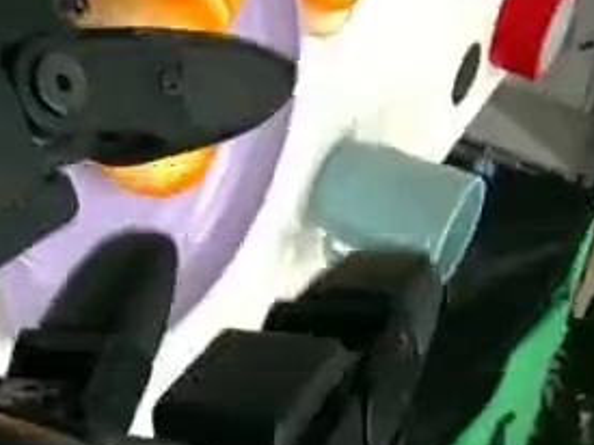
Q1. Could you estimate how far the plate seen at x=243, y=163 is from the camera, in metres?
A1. 0.434 meters

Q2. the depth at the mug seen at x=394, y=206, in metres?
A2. 0.547 meters

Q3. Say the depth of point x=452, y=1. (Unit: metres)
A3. 0.676 meters

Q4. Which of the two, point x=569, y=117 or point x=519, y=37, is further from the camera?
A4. point x=569, y=117

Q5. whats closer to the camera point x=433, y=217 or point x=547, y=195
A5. point x=433, y=217

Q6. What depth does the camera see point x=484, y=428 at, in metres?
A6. 1.086 meters

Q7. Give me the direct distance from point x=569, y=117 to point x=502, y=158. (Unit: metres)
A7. 1.209 meters

